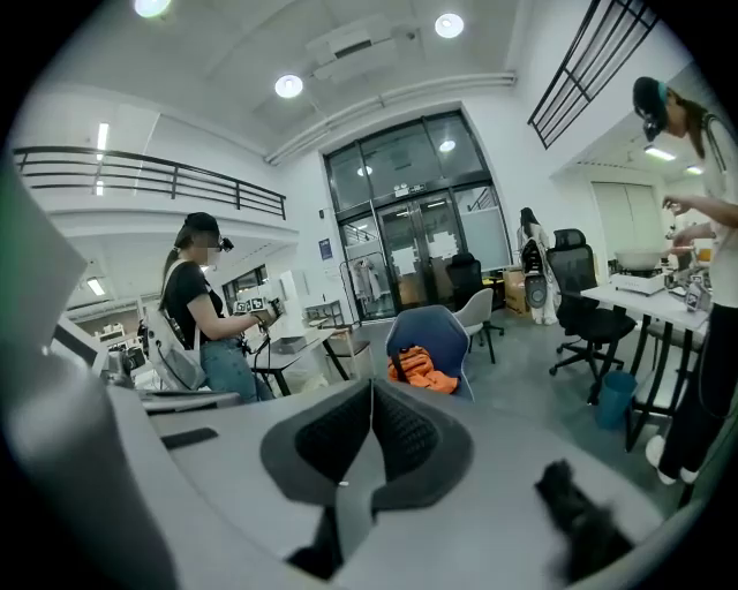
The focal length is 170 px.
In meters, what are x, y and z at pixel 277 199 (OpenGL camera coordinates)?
(-2.440, 2.413, -3.744)

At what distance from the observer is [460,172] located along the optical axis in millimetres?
3021

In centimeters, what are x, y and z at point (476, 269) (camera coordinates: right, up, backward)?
(147.8, 38.3, -229.4)

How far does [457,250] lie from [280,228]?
3.858 m

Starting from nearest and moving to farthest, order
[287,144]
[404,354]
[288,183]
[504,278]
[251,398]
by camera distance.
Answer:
[251,398], [404,354], [504,278], [287,144], [288,183]

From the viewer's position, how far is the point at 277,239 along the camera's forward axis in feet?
11.378

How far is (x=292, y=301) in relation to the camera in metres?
3.802

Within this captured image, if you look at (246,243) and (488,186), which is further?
(246,243)

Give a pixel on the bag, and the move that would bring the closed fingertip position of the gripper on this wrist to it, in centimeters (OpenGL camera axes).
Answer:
(421, 368), offset (26.0, -33.6, -77.1)

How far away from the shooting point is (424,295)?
3.609 meters

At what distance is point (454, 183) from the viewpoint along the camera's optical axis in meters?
3.029

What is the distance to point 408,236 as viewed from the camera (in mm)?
3551

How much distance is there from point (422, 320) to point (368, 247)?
3200mm

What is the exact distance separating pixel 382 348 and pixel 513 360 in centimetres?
171.7

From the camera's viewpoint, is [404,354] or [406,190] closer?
[404,354]

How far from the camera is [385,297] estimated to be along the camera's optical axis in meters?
3.946

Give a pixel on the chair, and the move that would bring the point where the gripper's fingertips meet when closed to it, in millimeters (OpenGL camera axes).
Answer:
(437, 333), offset (358, -158, -817)

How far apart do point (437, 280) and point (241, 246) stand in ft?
14.492

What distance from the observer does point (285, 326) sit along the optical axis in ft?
12.971
